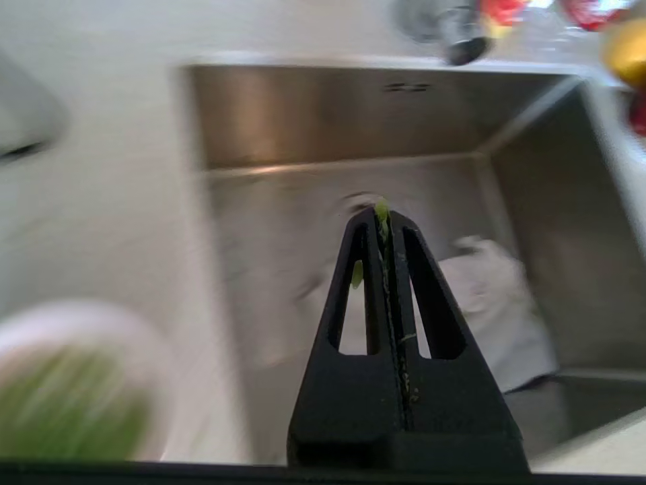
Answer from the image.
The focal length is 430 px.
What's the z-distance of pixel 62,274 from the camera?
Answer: 11.9 in
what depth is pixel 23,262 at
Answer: 11.8 in
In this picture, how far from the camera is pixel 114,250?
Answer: 12.5 in
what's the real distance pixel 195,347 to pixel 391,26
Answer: 15.4 in
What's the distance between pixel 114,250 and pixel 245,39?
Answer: 9.4 in
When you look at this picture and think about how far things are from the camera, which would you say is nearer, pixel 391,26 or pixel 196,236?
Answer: pixel 196,236
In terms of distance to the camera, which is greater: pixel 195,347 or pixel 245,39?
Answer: pixel 245,39
